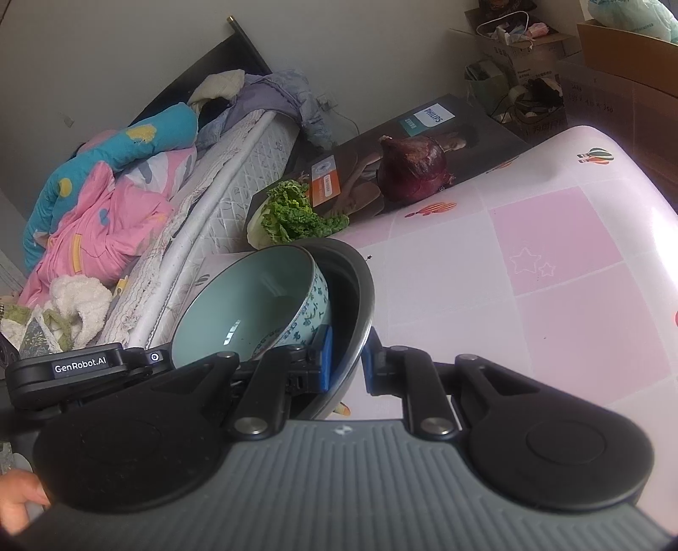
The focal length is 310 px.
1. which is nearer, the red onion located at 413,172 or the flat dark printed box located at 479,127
It looks like the red onion is nearer.
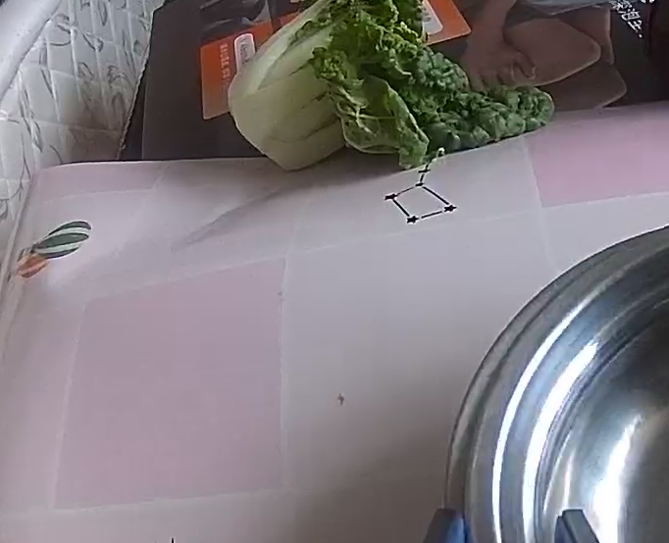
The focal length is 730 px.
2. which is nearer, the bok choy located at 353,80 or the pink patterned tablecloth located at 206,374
It looks like the pink patterned tablecloth is nearer.
